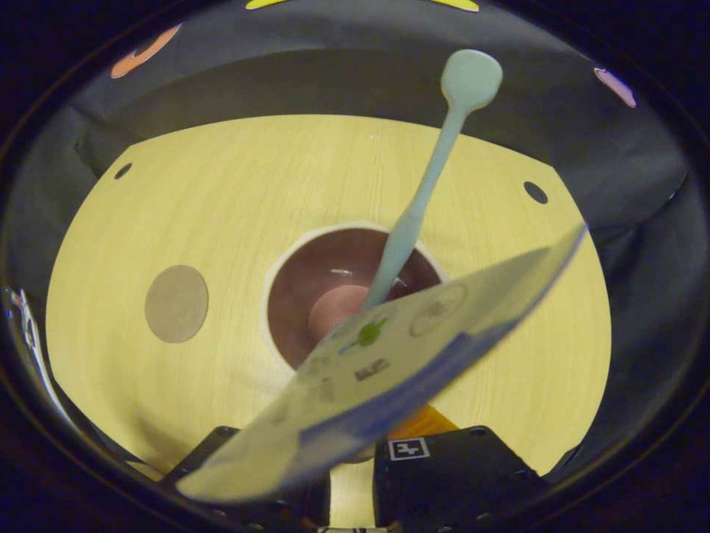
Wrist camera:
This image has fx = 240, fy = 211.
Where along the depth axis is point (285, 189), counting from the camera? Give it in metres.
Answer: 0.287 metres
Find the distance between point (509, 138) and the camera. Give it in metres.
Answer: 0.348 metres
Please report the distance between the lens and point (254, 269). Give it in metres.
Answer: 0.235 metres
Point (509, 138) from point (285, 189), distance? Give it in metres.
Answer: 0.456 metres
Tell me: point (438, 126) or point (527, 354), which is nearer the camera?
Answer: Point (527, 354)
